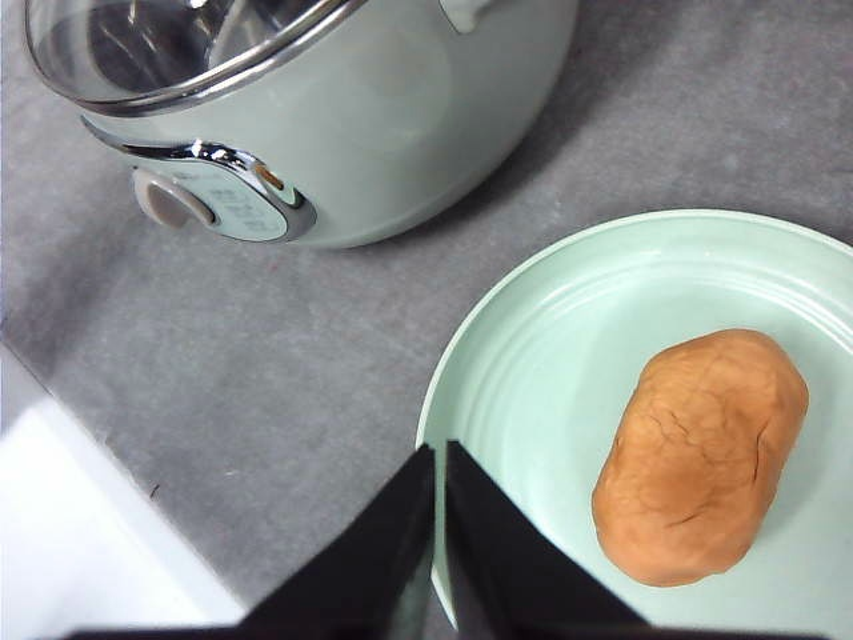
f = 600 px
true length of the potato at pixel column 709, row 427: 8.8 cm
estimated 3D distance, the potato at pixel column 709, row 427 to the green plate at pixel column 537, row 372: 9.2 cm
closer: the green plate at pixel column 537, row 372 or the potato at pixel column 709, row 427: the potato
